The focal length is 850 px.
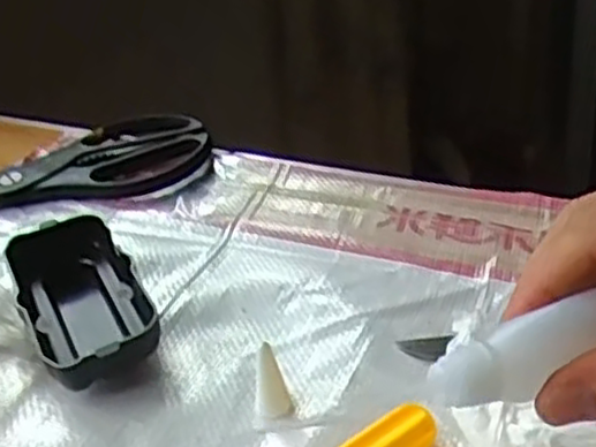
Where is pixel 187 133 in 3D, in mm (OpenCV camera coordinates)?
(-70, -57, 534)

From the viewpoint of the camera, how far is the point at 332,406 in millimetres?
347

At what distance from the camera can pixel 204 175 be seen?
1.698 ft

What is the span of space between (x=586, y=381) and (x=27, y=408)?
0.232 meters

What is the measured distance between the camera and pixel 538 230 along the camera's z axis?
427 millimetres

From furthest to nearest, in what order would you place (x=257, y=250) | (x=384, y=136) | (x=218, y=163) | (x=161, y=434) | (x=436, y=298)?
(x=384, y=136)
(x=218, y=163)
(x=257, y=250)
(x=436, y=298)
(x=161, y=434)

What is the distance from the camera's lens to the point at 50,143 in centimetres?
57.5

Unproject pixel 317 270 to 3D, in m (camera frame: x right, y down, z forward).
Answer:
(0.010, 0.023, 0.422)

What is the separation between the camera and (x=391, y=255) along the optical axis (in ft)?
1.392

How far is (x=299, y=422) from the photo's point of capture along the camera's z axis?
0.346 m

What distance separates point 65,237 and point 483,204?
0.220m

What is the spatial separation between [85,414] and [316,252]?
0.143 m

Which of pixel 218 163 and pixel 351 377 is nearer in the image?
pixel 351 377

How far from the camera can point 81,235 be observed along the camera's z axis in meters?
0.435

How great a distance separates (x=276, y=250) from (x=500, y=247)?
114 millimetres

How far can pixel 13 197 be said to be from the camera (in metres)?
0.507

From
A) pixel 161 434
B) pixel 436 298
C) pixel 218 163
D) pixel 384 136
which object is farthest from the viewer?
pixel 384 136

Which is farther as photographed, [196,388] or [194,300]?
[194,300]

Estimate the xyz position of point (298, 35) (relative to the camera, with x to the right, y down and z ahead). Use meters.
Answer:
(0.000, -0.364, 1.635)

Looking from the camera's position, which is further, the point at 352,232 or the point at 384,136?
the point at 384,136

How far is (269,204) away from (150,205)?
0.074m

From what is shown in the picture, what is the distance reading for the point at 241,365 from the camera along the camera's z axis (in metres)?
0.368

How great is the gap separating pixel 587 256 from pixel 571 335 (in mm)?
23
